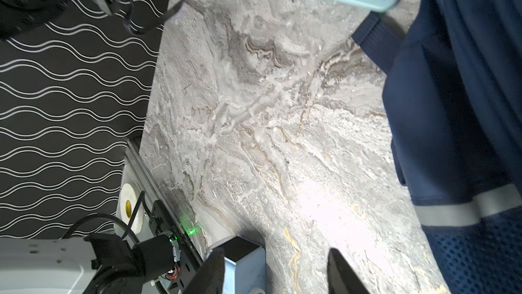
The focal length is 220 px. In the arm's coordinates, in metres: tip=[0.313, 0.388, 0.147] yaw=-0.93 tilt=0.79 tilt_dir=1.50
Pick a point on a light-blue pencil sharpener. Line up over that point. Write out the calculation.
Light-blue pencil sharpener: pixel (243, 278)
Where the gripper would land: (367, 200)
Error right in the image ≈ -0.125 m
Error up in the image ≈ -0.096 m
Image right, in the arm's axes = (cos(yaw), sin(yaw)) = (cos(-0.93), sin(-0.93)) = (0.598, -0.802)
Image up, in the arm's axes = (-sin(yaw), cos(yaw)) = (0.802, 0.598)
Move = error right × image right + error up × image up = -0.125 × (0.598, -0.802) + (-0.096) × (0.802, 0.598) = (-0.152, 0.043) m
Goal = tip + move = (0.313, 0.388) + (-0.152, 0.043) = (0.161, 0.431) m
Distance to move = √((-0.152)² + 0.043²) = 0.158 m
Lined up to begin with (within 0.02 m)? 0.158 ≥ 0.02, so no
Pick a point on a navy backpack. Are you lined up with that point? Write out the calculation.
Navy backpack: pixel (498, 81)
Where the gripper would land: (367, 200)
Error right in the image ≈ 0.079 m
Error up in the image ≈ 0.077 m
Image right, in the arm's axes = (cos(yaw), sin(yaw)) = (cos(-0.93), sin(-0.93)) = (0.598, -0.802)
Image up, in the arm's axes = (-sin(yaw), cos(yaw)) = (0.802, 0.598)
Move = error right × image right + error up × image up = 0.079 × (0.598, -0.802) + 0.077 × (0.802, 0.598) = (0.109, -0.017) m
Goal = tip + move = (0.313, 0.388) + (0.109, -0.017) = (0.422, 0.371) m
Distance to move = √(0.109² + (-0.017)²) = 0.110 m
Lined up (within 0.02 m)? 0.110 ≥ 0.02, so no
